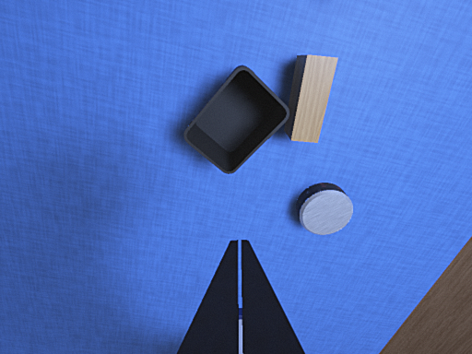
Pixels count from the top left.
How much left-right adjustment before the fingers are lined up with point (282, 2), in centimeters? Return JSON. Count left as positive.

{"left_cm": -5.4}

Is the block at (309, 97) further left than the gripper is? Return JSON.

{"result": false}

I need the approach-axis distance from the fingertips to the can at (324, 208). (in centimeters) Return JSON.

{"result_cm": 24.8}

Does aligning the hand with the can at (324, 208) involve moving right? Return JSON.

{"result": true}

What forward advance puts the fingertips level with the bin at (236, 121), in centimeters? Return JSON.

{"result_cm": 28.2}

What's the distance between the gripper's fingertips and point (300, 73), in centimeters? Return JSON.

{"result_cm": 26.4}

